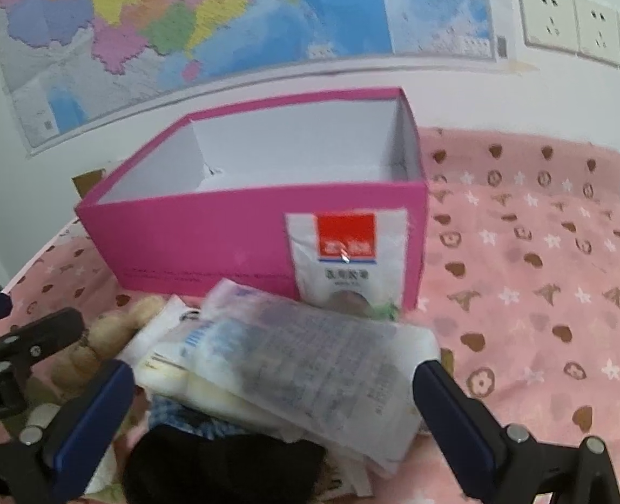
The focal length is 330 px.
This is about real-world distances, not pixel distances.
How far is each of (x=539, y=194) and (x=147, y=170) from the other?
1.619 feet

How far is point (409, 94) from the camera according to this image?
1.275 ft

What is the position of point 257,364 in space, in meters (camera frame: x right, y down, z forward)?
(-0.027, 0.060, 0.169)

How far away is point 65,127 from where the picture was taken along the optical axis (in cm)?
51.0

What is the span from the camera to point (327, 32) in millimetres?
356

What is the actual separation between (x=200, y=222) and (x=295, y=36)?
0.299 metres

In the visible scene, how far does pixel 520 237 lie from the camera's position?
0.943 feet

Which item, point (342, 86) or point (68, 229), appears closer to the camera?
point (342, 86)

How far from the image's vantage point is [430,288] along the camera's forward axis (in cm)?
26.6

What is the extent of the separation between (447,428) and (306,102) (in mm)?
403

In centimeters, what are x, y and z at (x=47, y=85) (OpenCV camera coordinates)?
(-51.5, -35.4, 45.1)

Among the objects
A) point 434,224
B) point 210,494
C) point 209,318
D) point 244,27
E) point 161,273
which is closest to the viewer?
point 210,494

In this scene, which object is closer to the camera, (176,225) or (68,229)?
(176,225)

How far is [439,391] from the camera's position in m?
0.085

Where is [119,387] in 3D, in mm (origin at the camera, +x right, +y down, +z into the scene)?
(-54, 39, 79)

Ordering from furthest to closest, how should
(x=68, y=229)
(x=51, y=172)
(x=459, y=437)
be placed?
1. (x=51, y=172)
2. (x=68, y=229)
3. (x=459, y=437)

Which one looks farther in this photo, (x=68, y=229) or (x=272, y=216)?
(x=68, y=229)

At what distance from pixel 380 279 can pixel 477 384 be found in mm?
98

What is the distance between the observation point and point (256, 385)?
0.529ft

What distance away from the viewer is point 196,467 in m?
0.115

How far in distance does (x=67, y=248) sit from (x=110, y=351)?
1.040 ft

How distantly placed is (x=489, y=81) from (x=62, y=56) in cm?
70.6

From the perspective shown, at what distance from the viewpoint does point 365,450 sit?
129 mm
